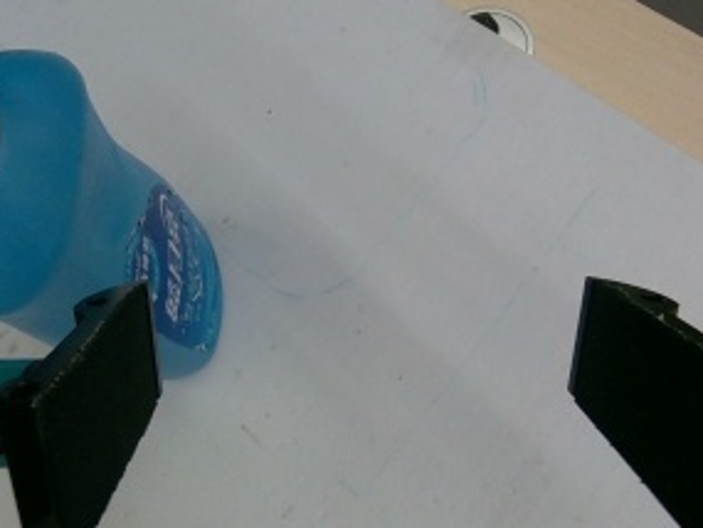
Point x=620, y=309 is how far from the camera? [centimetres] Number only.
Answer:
9.1
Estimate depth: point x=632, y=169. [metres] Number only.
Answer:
0.306
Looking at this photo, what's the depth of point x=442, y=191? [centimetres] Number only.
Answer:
30.2
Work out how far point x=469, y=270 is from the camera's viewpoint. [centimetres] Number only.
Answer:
28.8
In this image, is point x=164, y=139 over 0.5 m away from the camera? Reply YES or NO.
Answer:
NO
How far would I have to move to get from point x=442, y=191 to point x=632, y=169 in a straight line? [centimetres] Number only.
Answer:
10.4
